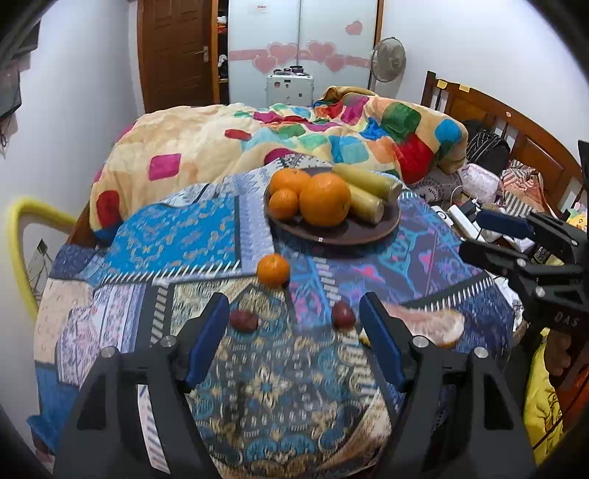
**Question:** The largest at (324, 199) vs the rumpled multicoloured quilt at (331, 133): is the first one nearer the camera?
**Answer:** yep

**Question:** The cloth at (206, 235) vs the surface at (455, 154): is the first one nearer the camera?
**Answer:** yep

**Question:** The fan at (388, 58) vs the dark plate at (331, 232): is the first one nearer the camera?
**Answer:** nope

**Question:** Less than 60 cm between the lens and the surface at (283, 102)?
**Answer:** nope

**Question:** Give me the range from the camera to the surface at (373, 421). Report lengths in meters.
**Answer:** 0.123 m or so.

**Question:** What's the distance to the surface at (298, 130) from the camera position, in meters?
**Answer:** It's roughly 0.674 m from the lens.

